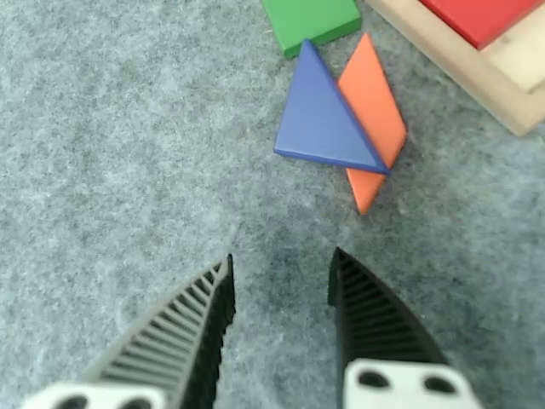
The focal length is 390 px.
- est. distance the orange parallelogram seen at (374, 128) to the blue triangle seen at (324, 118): 1.9 cm
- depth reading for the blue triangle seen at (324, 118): 15.0 cm
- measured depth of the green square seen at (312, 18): 16.5 cm
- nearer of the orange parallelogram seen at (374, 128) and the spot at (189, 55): the orange parallelogram seen at (374, 128)
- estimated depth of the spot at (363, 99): 15.0 cm
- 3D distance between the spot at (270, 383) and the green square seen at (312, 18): 14.8 cm
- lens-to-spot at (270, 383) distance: 14.5 cm
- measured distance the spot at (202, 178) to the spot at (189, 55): 5.7 cm
